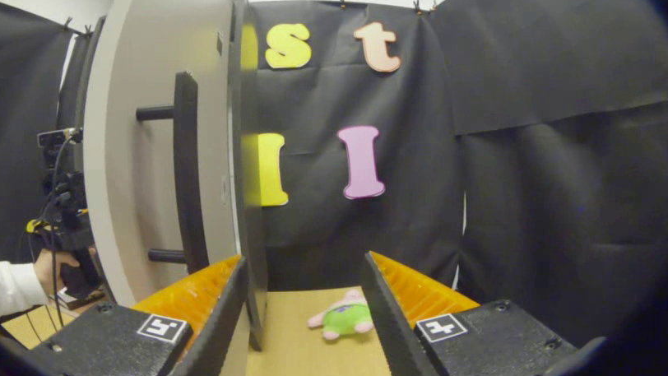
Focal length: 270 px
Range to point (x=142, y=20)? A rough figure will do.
107 millimetres
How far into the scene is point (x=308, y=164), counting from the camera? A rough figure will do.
964 millimetres
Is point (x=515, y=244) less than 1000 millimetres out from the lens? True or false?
True
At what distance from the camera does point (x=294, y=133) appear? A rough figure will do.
957 millimetres
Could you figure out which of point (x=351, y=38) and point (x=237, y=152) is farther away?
Point (x=351, y=38)
